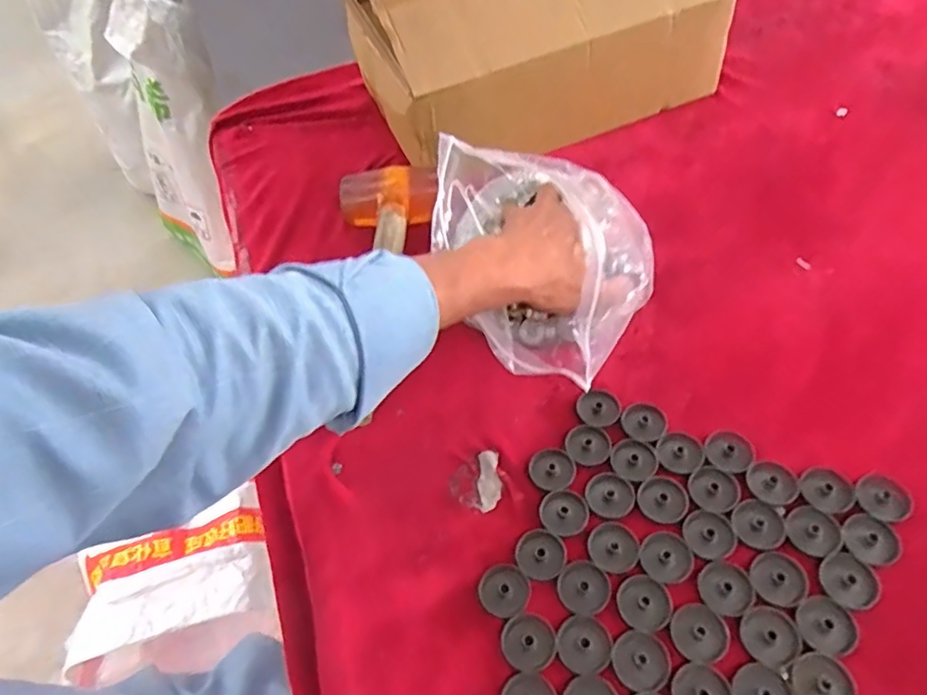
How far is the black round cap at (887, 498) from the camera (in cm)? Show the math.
Opposite edges: (857, 480), (908, 517)
Actual size ≈ 4.3 cm
Size in the image = √((908 - 857)² + (517 - 480)²) = 63 px
Focal length ≈ 610 px
Distance from the camera = focal length · actual size / size in the image = 610 · 4.3 / 63 = 41.6 cm
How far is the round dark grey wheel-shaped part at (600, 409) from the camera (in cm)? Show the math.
Opposite edges: (575, 409), (620, 409)
Actual size ≈ 3.5 cm
Size in the image = 620 - 575 = 45 px
Distance from the camera = focal length · actual size / size in the image = 610 · 3.5 / 45 = 47.4 cm
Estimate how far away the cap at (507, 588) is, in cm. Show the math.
Opposite edges: (504, 564), (504, 619)
Actual size ≈ 3.6 cm
Size in the image = 619 - 564 = 55 px
Distance from the camera = focal length · actual size / size in the image = 610 · 3.6 / 55 = 39.9 cm
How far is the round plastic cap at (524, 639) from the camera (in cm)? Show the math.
Opposite edges: (528, 613), (528, 672)
Actual size ≈ 3.6 cm
Size in the image = 672 - 613 = 59 px
Distance from the camera = focal length · actual size / size in the image = 610 · 3.6 / 59 = 37.2 cm
